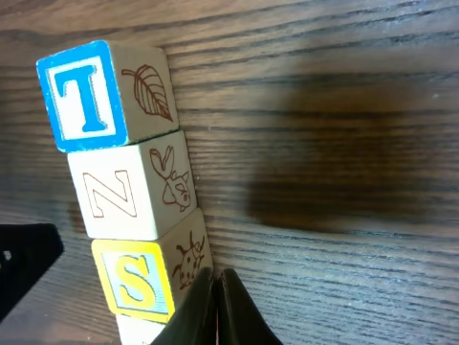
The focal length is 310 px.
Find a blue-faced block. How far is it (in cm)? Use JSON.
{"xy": [104, 78], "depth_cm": 8.7}
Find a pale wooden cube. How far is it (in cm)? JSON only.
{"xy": [134, 183], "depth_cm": 9.3}
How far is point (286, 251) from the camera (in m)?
0.113
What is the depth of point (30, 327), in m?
0.195
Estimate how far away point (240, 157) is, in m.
0.110
